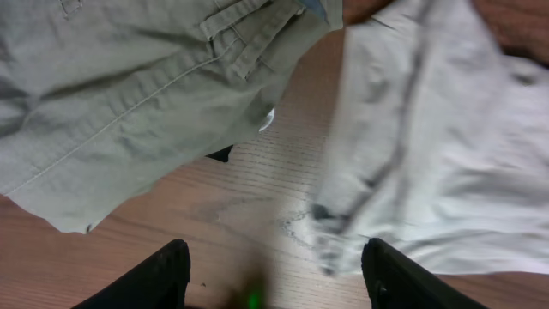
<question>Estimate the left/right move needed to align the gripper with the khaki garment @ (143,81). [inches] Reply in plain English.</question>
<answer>Measured left/right from the fingertips, the khaki garment @ (143,81) sits 2.9 inches left.</answer>
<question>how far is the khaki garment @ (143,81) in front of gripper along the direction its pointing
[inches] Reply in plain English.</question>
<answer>Measured along the approach axis, the fingertips are short of the khaki garment @ (143,81) by 3.4 inches.</answer>
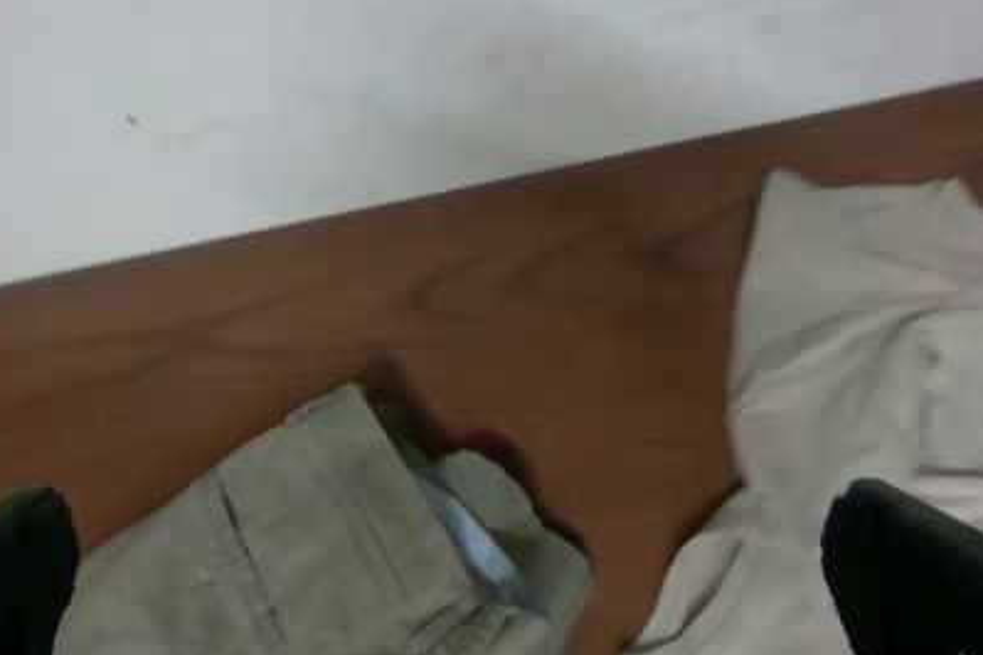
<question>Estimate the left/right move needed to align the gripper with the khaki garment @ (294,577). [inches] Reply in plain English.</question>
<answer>Measured left/right from the fingertips, the khaki garment @ (294,577) sits 3.6 inches left.</answer>
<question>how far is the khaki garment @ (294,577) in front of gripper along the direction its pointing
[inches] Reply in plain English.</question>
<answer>Measured along the approach axis, the fingertips are short of the khaki garment @ (294,577) by 10.1 inches.</answer>
